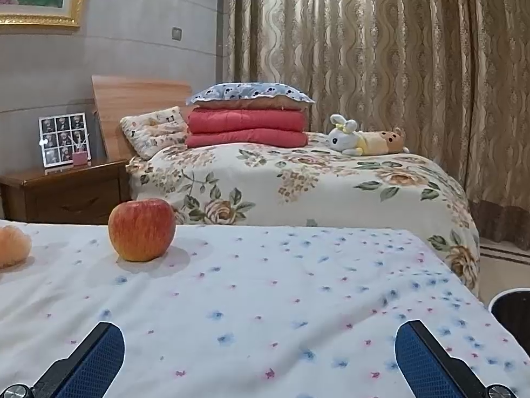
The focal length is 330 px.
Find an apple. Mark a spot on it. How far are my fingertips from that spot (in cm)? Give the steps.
Where the fingertips would meet: pixel (255, 315), depth ≈ 13.1 cm
Apple: pixel (141, 229), depth ≈ 39.1 cm
Ahead = object depth - fingertip depth = 39.1 - 13.1 = 26.0 cm
Right of the fingertips ≈ -14.0 cm
Down from the fingertips ≈ -3.3 cm
Distance = sqrt(ahead^2 + right^2 + down^2) = sqrt(26.0^2 + (-14.0)^2 + (-3.3)^2) = 29.7 cm
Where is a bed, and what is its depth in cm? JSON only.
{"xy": [250, 359], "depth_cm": 24.5}
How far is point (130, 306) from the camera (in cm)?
31.4
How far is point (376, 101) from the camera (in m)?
1.94
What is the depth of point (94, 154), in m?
1.50
